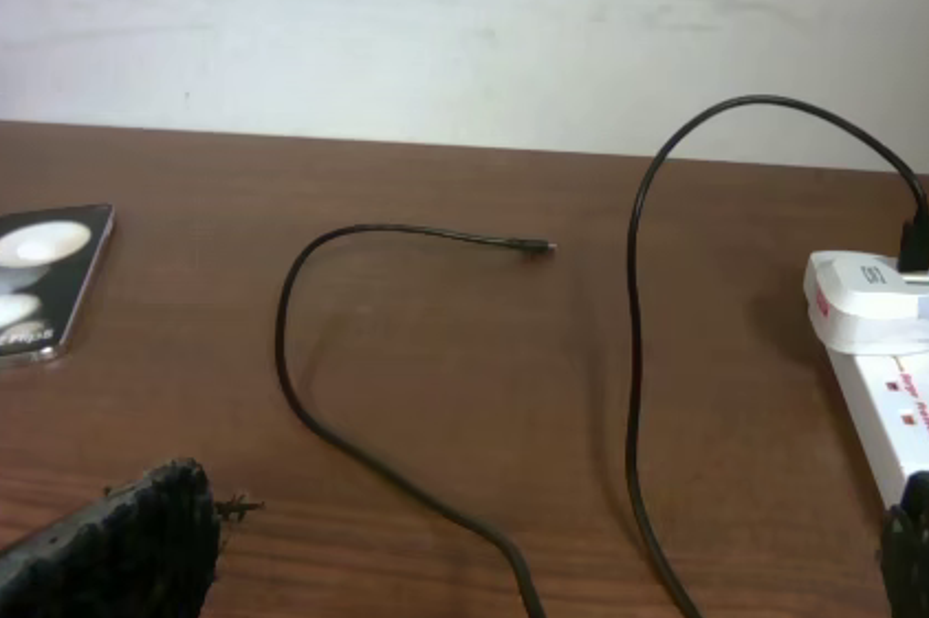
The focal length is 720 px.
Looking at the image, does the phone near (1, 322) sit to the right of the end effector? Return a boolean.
false
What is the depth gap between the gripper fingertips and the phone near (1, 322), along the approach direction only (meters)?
0.255 m
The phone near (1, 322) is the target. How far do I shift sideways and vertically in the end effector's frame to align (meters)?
left: 0.303 m, then down: 0.128 m
